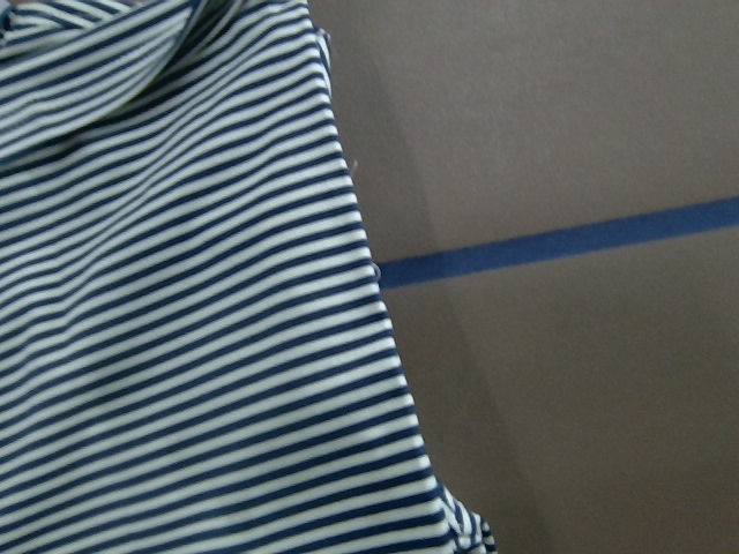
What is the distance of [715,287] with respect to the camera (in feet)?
0.59

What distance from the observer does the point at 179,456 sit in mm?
177

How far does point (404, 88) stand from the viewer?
20.2 centimetres

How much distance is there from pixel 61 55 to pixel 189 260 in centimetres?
10.4

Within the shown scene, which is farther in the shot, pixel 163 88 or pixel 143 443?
pixel 163 88

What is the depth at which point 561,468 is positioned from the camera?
178mm

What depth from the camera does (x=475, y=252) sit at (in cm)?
19.1

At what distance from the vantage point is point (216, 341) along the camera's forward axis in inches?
7.10

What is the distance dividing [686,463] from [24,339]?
23.8cm

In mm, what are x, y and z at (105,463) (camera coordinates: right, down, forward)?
(-92, 65, 185)

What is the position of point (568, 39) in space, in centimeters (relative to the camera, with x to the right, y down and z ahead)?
(7.3, -8.7, 19.6)

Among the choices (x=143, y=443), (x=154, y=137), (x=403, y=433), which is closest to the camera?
(x=403, y=433)

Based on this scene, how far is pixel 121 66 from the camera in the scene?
20.8 centimetres

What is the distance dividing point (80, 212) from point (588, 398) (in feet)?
0.65

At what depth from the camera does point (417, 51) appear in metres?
0.20

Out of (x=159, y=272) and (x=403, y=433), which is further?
(x=159, y=272)

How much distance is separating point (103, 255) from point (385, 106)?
0.12 metres

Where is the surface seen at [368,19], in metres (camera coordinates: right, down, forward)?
(-0.001, -0.100, 0.208)

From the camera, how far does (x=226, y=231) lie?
186 millimetres

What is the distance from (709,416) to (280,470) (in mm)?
140

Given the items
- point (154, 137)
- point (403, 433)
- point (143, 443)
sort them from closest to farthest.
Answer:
point (403, 433) < point (143, 443) < point (154, 137)

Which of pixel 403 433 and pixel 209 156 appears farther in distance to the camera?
pixel 209 156

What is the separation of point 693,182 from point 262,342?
0.16 m
